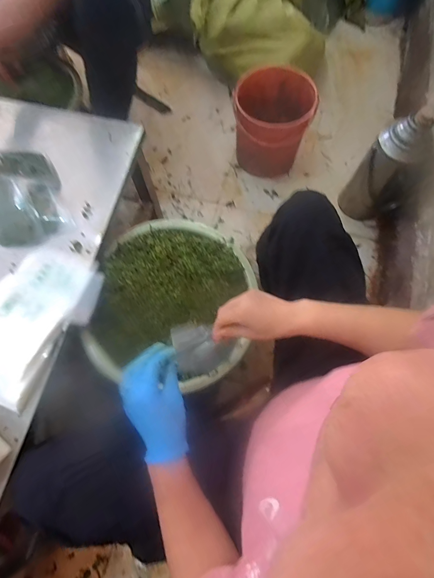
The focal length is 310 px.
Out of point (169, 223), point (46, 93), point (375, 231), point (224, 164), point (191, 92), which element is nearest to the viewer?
point (169, 223)

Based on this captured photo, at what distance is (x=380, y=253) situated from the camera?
1111 millimetres

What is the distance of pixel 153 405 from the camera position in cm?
40.4

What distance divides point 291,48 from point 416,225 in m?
0.777

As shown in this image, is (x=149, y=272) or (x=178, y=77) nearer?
(x=149, y=272)

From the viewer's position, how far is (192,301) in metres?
0.618

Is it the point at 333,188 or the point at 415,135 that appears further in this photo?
the point at 333,188

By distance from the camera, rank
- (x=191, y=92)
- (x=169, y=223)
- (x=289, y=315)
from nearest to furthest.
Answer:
1. (x=289, y=315)
2. (x=169, y=223)
3. (x=191, y=92)

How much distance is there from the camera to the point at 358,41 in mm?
1431

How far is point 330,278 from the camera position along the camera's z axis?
0.514m

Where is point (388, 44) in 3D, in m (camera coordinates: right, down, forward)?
(0.800, -1.142, 1.422)

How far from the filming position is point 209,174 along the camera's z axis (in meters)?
1.214

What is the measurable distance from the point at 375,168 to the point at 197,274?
0.679m

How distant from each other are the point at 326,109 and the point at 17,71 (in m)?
1.112

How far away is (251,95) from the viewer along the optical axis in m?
1.084

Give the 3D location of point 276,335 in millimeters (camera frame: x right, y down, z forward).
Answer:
(85, 66, 437)

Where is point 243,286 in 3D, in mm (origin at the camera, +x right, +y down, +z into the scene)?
(55, -6, 645)

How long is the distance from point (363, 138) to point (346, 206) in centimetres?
36.8

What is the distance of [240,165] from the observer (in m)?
1.212

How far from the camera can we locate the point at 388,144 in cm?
83.4

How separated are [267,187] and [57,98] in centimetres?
74.8

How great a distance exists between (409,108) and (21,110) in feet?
4.210

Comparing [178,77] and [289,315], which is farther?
[178,77]
